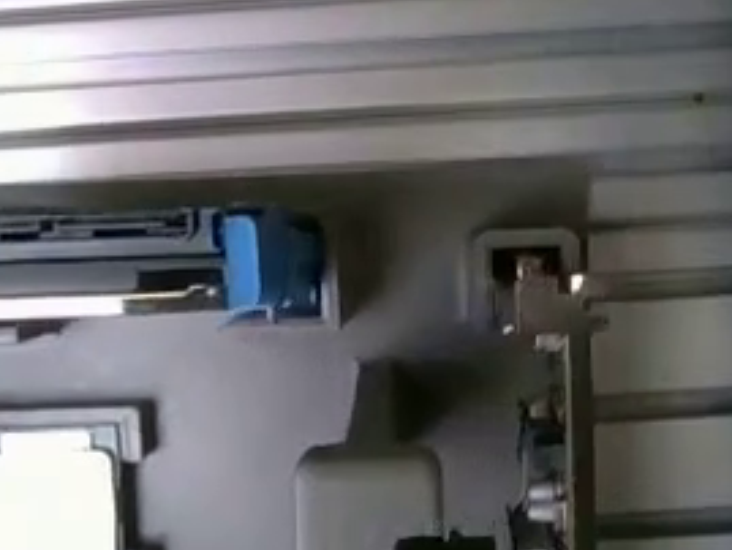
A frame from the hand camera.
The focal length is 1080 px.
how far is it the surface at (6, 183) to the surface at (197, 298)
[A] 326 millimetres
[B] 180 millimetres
[B]
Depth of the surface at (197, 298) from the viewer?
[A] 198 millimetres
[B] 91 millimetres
[A]
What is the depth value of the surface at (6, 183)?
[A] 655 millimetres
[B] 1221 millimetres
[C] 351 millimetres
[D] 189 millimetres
[C]
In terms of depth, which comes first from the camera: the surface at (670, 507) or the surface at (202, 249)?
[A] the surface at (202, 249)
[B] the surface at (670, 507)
[A]
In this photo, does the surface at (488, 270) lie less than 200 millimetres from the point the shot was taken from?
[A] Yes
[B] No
[B]
